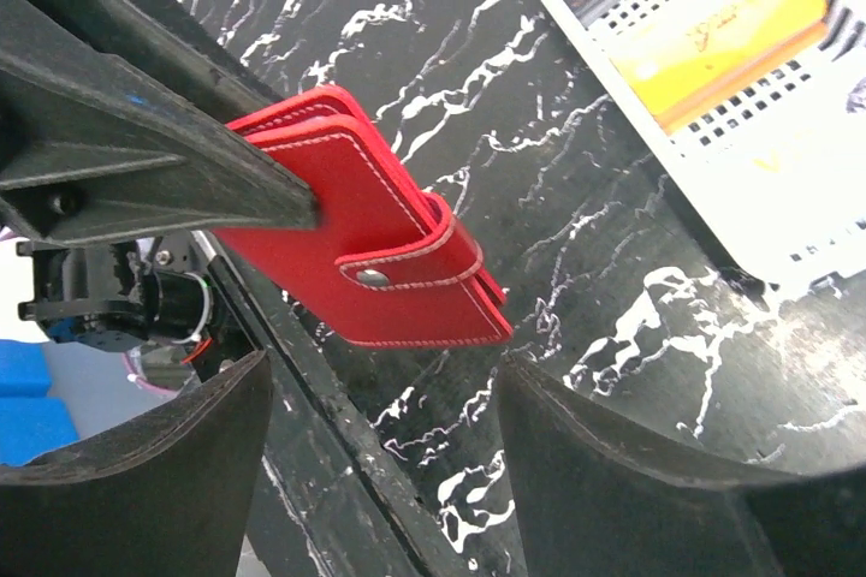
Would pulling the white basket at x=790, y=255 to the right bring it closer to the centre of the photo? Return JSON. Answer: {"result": "no"}
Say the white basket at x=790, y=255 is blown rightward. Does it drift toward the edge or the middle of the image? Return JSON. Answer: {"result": "the edge"}
